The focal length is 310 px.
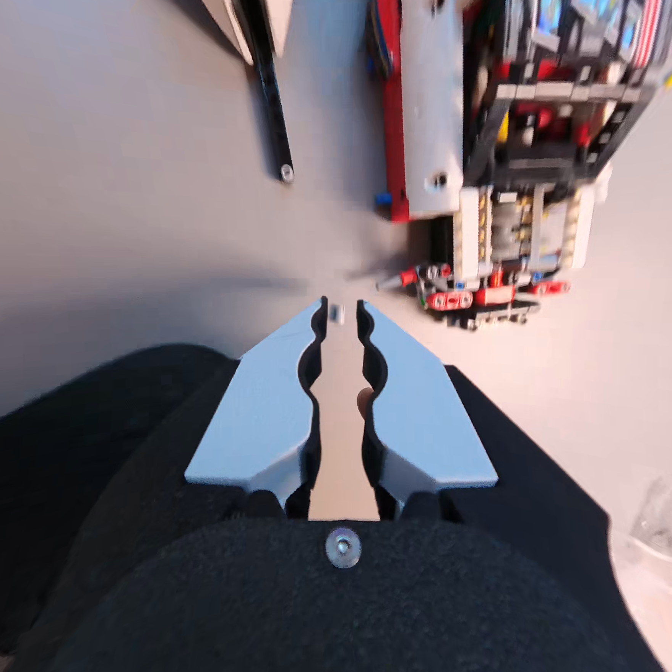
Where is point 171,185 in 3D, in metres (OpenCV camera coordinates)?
(-0.079, -0.073, 0.150)

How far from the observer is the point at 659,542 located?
0.266 metres

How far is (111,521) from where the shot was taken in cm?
5.8

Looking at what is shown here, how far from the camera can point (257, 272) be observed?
0.546 feet

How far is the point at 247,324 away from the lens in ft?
0.561

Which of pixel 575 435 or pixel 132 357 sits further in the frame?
pixel 575 435

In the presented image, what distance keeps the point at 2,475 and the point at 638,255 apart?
0.390 meters

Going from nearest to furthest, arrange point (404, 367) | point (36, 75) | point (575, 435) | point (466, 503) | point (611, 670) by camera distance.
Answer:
1. point (611, 670)
2. point (466, 503)
3. point (404, 367)
4. point (36, 75)
5. point (575, 435)

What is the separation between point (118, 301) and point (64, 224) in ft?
0.131

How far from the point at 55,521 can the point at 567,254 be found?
0.933 feet

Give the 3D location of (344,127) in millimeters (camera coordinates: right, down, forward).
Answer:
(5, -109, 159)

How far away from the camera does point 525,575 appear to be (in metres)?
0.046

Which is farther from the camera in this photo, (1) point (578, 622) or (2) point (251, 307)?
(2) point (251, 307)

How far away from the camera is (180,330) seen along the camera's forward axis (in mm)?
165

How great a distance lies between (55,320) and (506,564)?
198mm

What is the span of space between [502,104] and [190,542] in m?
0.154

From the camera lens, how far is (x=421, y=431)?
0.073 metres

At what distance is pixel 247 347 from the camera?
0.174m

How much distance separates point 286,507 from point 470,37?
10.03 inches

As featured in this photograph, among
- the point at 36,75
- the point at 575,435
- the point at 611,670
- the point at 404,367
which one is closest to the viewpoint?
the point at 611,670

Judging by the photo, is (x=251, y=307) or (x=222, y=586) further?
(x=251, y=307)

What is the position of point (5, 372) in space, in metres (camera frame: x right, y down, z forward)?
(-0.159, 0.017, 0.154)

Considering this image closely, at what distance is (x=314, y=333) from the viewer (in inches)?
4.26
